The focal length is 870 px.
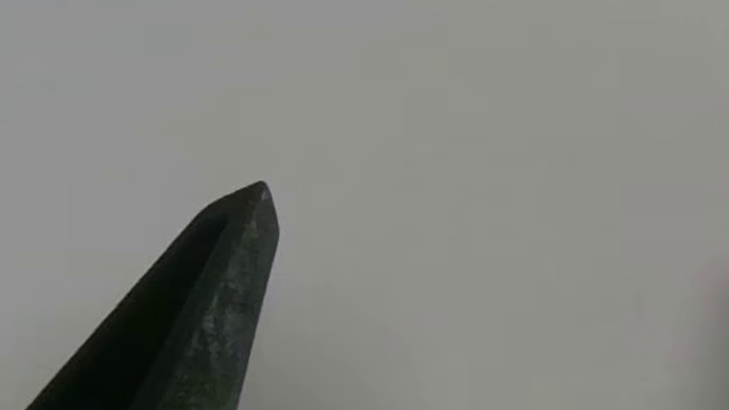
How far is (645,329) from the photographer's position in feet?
0.51

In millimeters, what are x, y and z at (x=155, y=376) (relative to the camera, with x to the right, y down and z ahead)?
(-20, 17, 90)

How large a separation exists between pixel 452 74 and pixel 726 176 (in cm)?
6.7

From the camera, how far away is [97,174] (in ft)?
0.71

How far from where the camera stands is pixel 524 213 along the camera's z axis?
0.582 ft

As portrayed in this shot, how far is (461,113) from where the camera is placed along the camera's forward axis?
0.642ft

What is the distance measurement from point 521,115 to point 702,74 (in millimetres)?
41

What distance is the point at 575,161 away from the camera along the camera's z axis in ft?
0.59

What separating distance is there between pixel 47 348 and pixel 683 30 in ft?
0.50

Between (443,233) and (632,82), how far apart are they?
5.4 centimetres

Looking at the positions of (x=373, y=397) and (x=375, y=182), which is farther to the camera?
(x=375, y=182)

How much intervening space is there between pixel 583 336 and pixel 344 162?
2.67 inches

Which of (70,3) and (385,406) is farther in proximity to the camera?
(70,3)

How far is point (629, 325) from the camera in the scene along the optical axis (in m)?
0.16

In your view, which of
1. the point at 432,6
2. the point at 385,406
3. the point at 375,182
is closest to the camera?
the point at 385,406

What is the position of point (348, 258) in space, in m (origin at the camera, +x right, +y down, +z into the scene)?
(-0.002, 0.011, 0.184)

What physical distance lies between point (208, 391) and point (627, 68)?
128mm

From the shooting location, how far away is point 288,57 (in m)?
0.22

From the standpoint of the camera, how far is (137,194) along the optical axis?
0.685 ft

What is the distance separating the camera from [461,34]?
0.21 m

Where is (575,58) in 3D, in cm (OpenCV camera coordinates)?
(4.8, -3.4, 19.5)

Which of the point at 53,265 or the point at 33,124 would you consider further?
the point at 33,124

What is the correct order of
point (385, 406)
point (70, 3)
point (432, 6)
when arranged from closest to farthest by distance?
point (385, 406) < point (432, 6) < point (70, 3)
